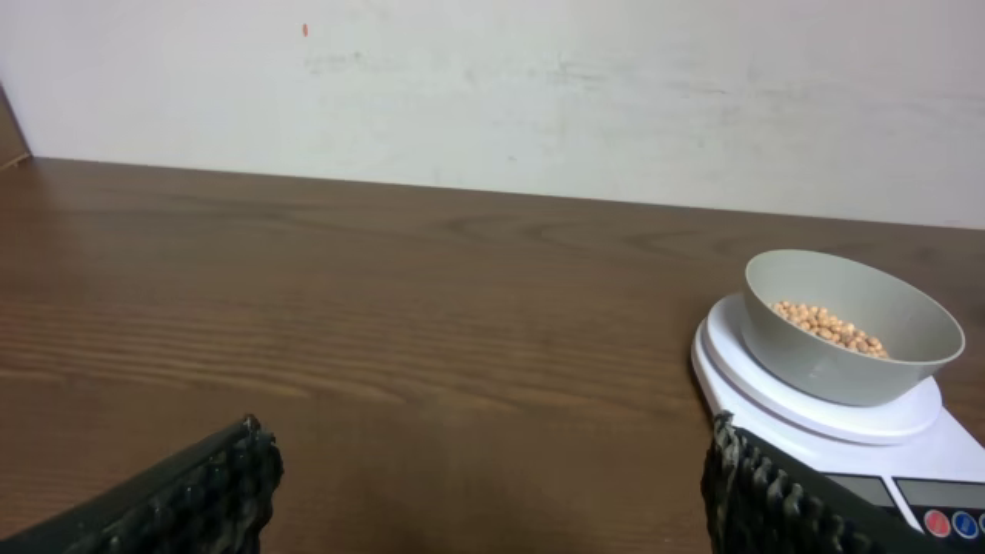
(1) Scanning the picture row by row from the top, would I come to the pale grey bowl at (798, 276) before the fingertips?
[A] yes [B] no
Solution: [A] yes
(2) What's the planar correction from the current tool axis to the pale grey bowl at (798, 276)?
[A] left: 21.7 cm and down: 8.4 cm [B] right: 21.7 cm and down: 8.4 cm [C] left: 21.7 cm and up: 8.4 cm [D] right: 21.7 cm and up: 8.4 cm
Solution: [B] right: 21.7 cm and down: 8.4 cm
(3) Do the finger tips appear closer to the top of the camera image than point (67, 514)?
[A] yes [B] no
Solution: [A] yes
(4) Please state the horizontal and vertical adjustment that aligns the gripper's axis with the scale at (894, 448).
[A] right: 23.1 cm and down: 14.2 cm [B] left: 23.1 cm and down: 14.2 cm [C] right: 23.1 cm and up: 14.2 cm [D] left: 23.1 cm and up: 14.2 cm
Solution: [A] right: 23.1 cm and down: 14.2 cm
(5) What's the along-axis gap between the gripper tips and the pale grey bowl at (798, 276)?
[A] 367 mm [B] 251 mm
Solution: [B] 251 mm
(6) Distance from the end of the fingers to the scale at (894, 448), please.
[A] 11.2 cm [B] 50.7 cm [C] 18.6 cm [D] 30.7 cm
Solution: [D] 30.7 cm
